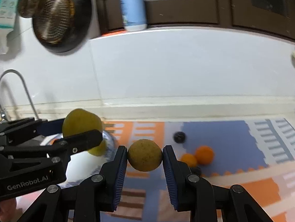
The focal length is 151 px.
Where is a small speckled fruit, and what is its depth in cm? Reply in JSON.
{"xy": [145, 155], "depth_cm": 11.1}
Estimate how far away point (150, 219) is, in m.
0.192
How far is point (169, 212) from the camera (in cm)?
20.0
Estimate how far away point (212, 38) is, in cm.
32.2
